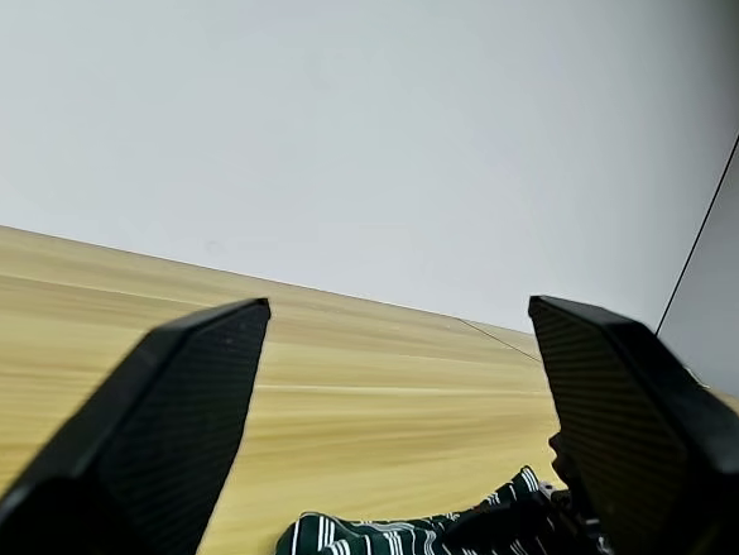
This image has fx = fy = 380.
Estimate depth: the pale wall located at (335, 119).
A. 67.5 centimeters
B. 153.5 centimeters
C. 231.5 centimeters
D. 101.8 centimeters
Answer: A.
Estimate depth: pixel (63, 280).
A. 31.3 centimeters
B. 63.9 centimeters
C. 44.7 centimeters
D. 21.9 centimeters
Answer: C.
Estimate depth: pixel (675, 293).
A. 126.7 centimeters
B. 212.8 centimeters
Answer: A.
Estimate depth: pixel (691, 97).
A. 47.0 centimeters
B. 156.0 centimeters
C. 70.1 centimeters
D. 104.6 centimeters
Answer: D.
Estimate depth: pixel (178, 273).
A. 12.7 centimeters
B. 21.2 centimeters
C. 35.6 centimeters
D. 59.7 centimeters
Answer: D.
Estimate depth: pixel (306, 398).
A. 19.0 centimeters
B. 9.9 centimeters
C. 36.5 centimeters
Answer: C.
